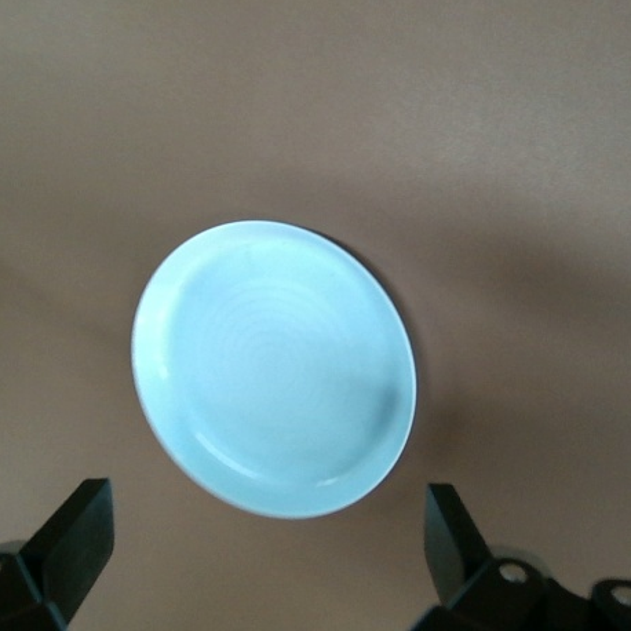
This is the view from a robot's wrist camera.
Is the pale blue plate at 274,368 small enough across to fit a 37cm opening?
Yes
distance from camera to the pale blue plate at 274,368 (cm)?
33.3
